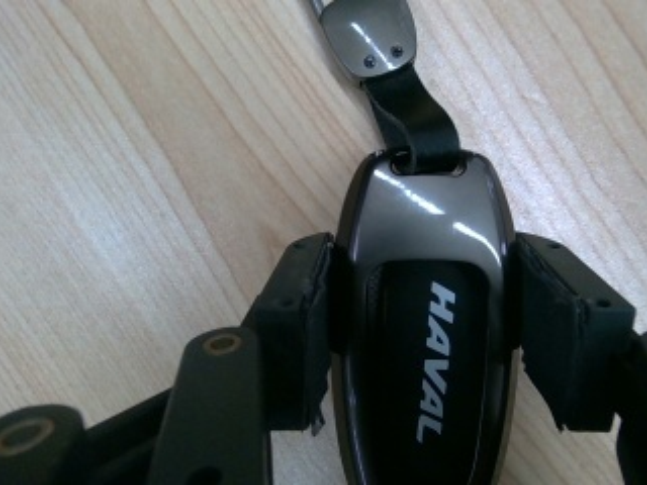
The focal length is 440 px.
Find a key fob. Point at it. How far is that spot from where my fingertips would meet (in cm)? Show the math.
Where the fingertips would meet: pixel (420, 267), depth ≈ 11.2 cm
Key fob: pixel (423, 344), depth ≈ 8.1 cm
Ahead = object depth - fingertip depth = 8.1 - 11.2 = -3.1 cm
Right of the fingertips ≈ -0.2 cm
Down from the fingertips ≈ 1.2 cm
Straight-line distance = sqrt(ahead^2 + right^2 + down^2) = sqrt((-3.1)^2 + (-0.2)^2 + 1.2^2) = 3.3 cm
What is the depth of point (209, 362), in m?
0.06
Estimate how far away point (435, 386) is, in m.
0.08
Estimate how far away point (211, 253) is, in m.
0.11
